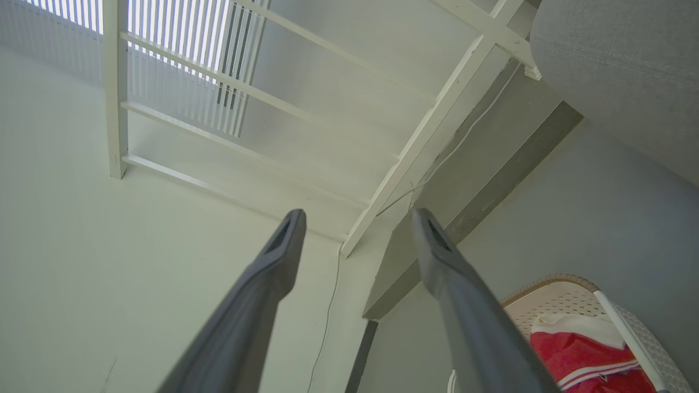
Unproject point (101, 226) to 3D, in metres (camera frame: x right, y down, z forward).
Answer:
(-0.768, 0.094, 0.797)

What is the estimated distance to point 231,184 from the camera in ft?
3.021

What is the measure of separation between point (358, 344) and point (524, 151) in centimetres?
85.9

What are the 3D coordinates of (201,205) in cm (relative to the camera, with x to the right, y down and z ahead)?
(-49.9, 3.2, 89.0)

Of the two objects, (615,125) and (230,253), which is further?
(230,253)

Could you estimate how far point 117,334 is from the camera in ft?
2.533

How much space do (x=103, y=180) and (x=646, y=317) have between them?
1.289m

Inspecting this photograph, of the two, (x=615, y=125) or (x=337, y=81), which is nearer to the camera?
(x=615, y=125)

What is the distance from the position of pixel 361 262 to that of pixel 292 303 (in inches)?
11.49

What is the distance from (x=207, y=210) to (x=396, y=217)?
2.271ft

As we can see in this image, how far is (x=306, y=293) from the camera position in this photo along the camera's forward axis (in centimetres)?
96.4

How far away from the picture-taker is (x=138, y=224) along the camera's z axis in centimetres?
82.8

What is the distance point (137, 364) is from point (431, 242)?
1087mm

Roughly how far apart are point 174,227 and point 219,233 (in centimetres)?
13.8

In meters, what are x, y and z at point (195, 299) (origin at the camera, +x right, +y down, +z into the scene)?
(-0.500, 0.338, 0.855)

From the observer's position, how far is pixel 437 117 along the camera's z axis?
2.259ft

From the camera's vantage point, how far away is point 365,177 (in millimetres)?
1027

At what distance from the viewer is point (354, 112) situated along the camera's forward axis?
933 mm

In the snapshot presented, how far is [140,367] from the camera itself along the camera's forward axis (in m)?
0.780

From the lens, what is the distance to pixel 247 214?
0.931 m

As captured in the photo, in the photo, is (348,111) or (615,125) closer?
(615,125)
